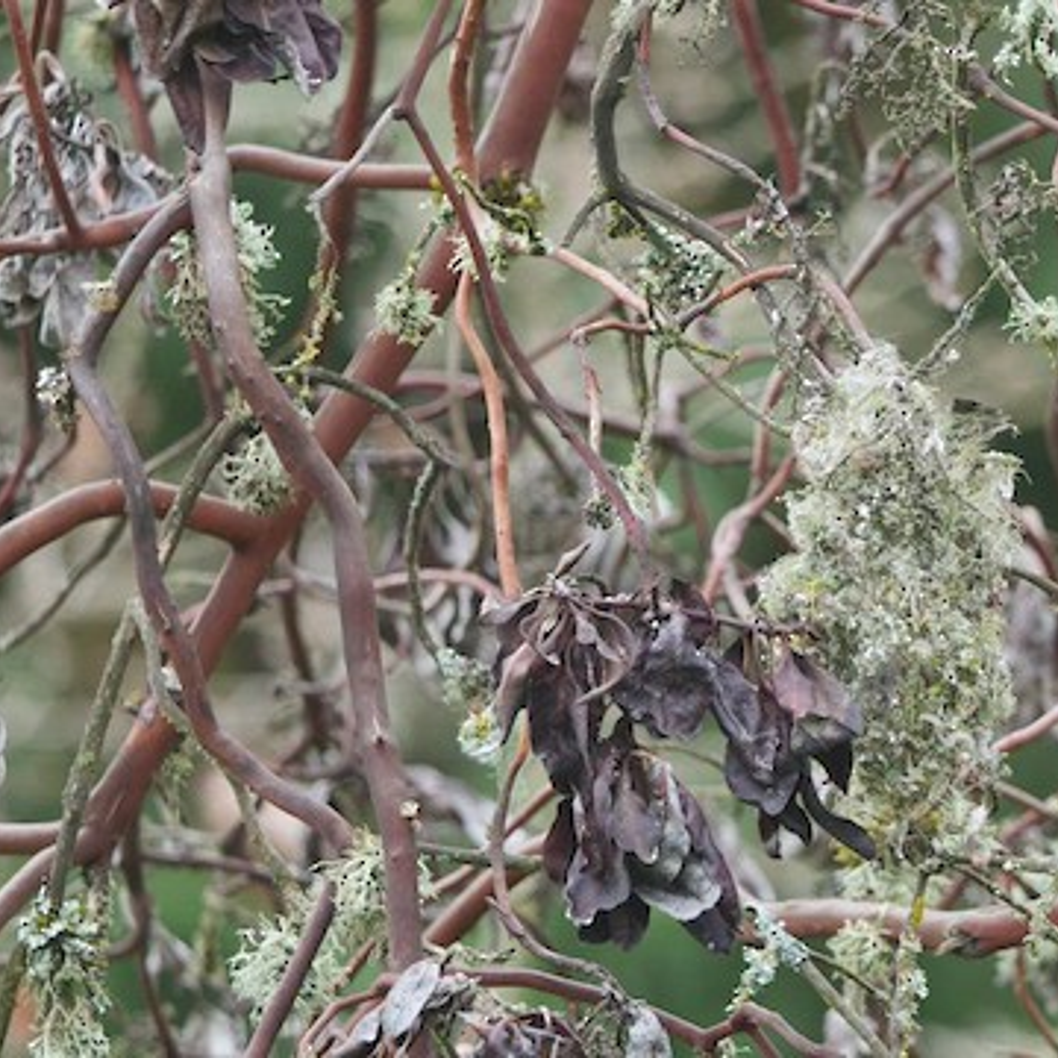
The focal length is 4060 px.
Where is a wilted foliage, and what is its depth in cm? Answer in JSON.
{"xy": [633, 786], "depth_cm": 156.3}
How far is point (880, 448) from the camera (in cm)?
160.1
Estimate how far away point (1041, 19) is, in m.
1.758
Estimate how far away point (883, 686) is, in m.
1.609
